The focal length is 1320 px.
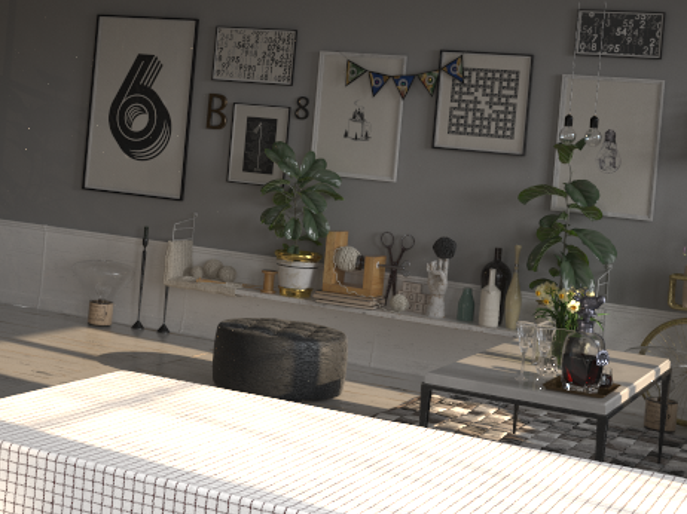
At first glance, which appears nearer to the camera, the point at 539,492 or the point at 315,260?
the point at 539,492

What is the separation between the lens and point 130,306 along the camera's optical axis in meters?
9.05

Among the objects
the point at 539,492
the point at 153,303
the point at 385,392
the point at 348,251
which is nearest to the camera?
the point at 539,492

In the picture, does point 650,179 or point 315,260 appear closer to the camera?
point 650,179

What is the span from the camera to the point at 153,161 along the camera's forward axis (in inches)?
350

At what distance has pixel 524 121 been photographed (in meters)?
7.89

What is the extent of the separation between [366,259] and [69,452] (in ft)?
18.5

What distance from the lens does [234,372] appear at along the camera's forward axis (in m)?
7.03

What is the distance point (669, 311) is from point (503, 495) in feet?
17.6

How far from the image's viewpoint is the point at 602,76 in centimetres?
773

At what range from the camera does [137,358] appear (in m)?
7.80

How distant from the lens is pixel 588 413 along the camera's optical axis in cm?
511

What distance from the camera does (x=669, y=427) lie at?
23.8 feet

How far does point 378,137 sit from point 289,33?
92cm

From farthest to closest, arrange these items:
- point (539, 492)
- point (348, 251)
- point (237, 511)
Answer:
point (348, 251)
point (539, 492)
point (237, 511)

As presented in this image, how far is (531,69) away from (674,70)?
2.65ft

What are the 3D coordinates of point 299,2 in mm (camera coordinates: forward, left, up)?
(8444, 281, 1654)

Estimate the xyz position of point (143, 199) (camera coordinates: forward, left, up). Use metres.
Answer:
(8.97, 1.37, 0.39)

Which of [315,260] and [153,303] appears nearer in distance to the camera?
[315,260]

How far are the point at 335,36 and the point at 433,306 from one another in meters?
1.83

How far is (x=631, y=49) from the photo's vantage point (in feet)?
25.1

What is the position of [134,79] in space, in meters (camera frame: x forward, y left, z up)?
(8.92, 1.44, 1.22)

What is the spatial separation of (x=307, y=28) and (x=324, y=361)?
2457 mm
